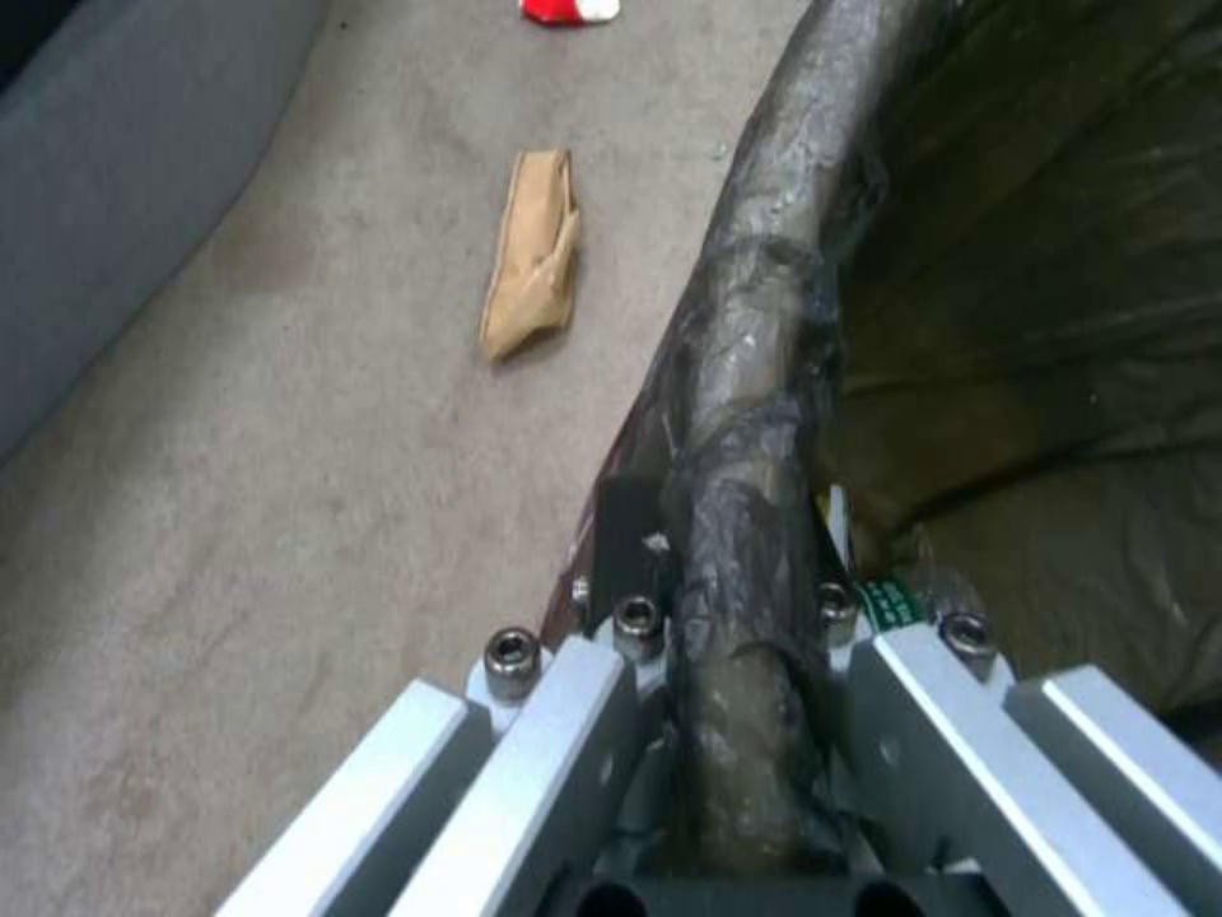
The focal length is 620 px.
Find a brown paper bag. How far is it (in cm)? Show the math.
Pixel: (541, 224)
Edge pixels: (498, 249), (573, 264)
Apparent size = √((573 − 498)² + (264 − 249)²) = 76 px
True size ≈ 7.6 cm
Distance = focal length × true size ÷ apparent size = 620 × 7.6 ÷ 76 = 62.0 cm
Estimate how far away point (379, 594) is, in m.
0.49
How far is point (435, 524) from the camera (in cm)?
51.2
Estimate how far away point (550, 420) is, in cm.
55.4
